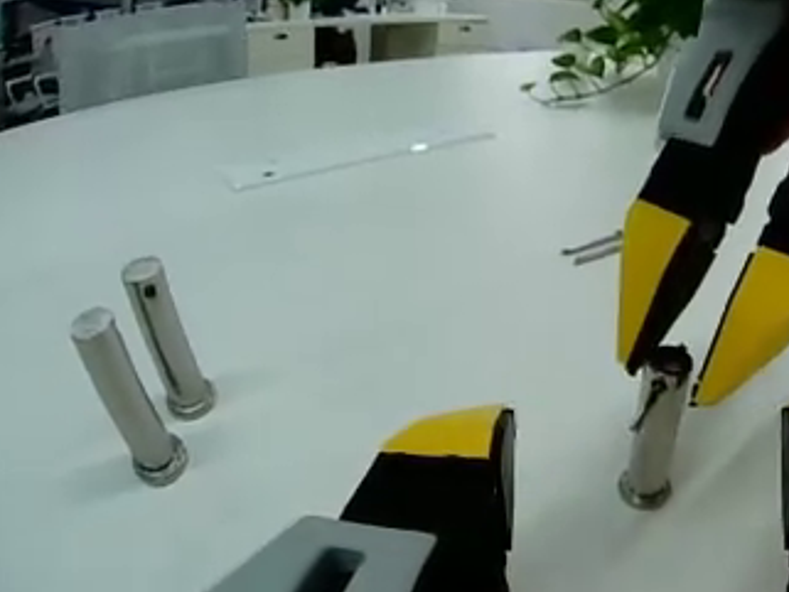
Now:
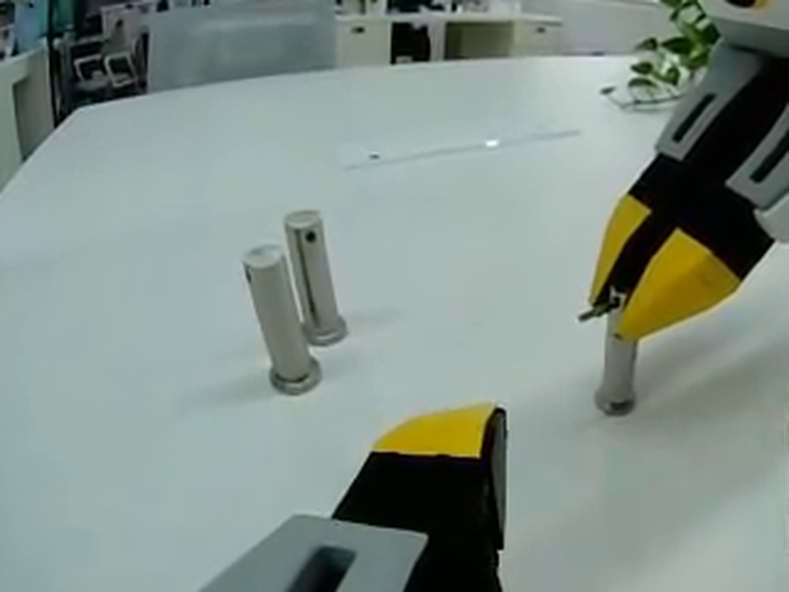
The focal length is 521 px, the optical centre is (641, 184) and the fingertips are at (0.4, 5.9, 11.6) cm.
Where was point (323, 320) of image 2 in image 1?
[185, 389]
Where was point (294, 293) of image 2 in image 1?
[137, 363]
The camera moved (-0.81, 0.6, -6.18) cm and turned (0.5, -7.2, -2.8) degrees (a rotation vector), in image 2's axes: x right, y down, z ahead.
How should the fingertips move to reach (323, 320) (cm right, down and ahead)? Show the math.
Same point in image 1: (185, 389)
Lens distortion: too large to triangulate
Estimated depth ≈ 21.6 cm
Right of the camera ≈ -15.7 cm
Down from the camera ≈ 6.7 cm
From the fingertips = (right, down, depth) - fingertips = (-15.7, 6.7, 21.6) - (0.4, 5.9, 11.6) = (-16.1, 0.8, 10.0) cm
Between the fingers? no
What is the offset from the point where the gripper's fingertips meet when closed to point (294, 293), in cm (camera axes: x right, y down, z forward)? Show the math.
Same point in image 1: (137, 363)
Lens distortion: too large to triangulate
Estimated depth ≈ 18.5 cm
Right of the camera ≈ -15.0 cm
Down from the camera ≈ 4.7 cm
From the fingertips = (right, down, depth) - fingertips = (-15.0, 4.7, 18.5) - (0.4, 5.9, 11.6) = (-15.4, -1.2, 6.9) cm
Between the fingers? no
